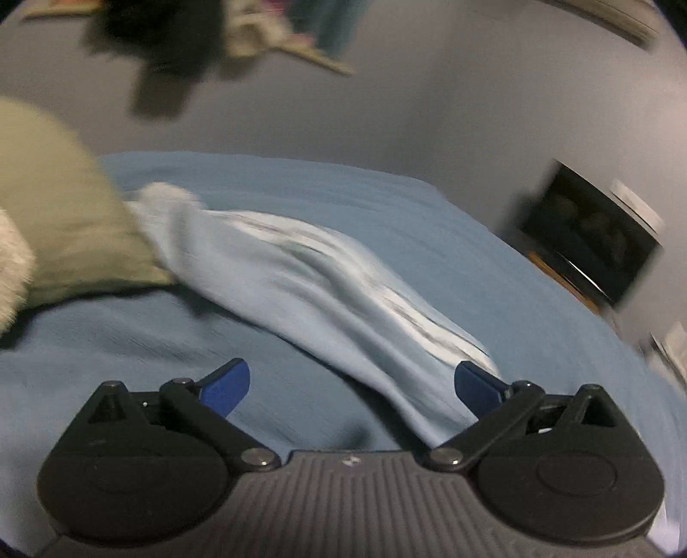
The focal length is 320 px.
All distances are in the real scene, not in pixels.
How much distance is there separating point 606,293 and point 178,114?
2.428 meters

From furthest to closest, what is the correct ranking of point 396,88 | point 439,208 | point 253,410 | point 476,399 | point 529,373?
point 396,88 > point 439,208 > point 529,373 > point 253,410 > point 476,399

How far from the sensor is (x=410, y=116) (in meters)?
2.164

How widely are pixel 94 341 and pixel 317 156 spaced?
6.393 feet

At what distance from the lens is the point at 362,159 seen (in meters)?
2.176

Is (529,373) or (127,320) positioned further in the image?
(529,373)

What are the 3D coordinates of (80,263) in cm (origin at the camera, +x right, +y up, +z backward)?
(-20.1, 1.9, -17.6)

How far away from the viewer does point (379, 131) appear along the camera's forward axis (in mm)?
2091

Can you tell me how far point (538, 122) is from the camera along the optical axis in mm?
1628

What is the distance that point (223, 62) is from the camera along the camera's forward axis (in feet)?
3.740

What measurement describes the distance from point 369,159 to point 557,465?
2.381m

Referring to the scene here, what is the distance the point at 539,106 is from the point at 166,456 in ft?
7.736

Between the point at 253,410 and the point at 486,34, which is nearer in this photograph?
the point at 253,410

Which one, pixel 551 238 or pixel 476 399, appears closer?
pixel 476 399

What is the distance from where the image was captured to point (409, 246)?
0.587 m

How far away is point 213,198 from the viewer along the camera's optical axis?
1.328ft

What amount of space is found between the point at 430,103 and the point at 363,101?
1.964 ft

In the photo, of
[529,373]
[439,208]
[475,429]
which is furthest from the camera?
[439,208]

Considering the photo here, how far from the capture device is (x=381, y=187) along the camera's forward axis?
81.3cm

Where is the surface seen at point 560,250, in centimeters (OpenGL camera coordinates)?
(122.1, 22.5, -156.3)

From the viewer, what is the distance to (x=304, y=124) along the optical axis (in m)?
1.698

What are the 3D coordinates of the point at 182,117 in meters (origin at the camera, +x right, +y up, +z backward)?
(-0.778, 0.800, -1.195)

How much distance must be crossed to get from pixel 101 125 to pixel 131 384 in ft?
4.648
